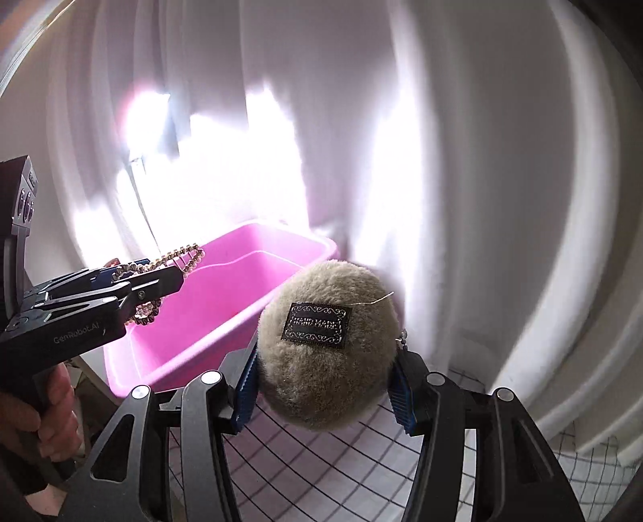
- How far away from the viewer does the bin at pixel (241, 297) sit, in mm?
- The depth is 512 millimeters.
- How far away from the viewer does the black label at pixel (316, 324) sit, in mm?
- The depth is 90 millimeters.
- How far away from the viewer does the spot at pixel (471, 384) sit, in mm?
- The depth is 317 millimeters.
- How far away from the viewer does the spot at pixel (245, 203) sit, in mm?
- The depth is 459 millimeters.
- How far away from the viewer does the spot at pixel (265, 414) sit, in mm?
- The depth is 324 millimeters.
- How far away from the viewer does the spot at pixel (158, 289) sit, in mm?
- The depth is 123 millimeters.
